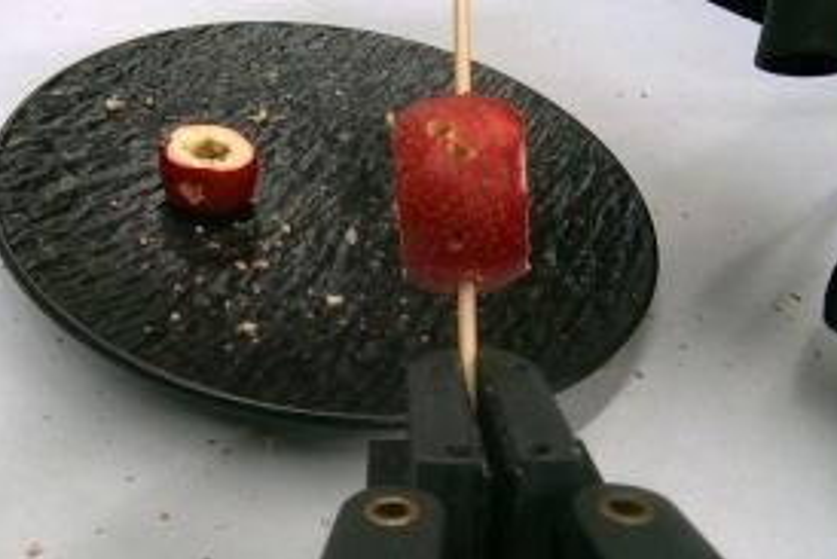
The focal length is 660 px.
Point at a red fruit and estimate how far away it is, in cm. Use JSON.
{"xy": [456, 132], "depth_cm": 9.0}
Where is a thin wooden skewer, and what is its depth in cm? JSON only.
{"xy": [465, 325], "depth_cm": 9.9}
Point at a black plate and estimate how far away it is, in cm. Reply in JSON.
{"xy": [157, 279], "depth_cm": 17.9}
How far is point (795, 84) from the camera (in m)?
0.395
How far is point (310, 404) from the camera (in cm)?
15.0
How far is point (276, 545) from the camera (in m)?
0.150
